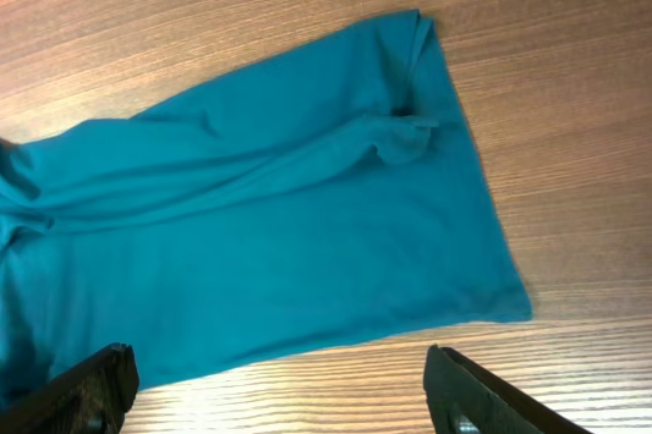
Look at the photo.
Align with the garment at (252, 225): left or right? Reply in plain English.
=> To center on the garment, the arm must translate left.
How far must the jaws travel forward to reach the level of the garment? Reply in plain English.
=> The approach depth from the fingertips to the garment is about 31.3 cm.
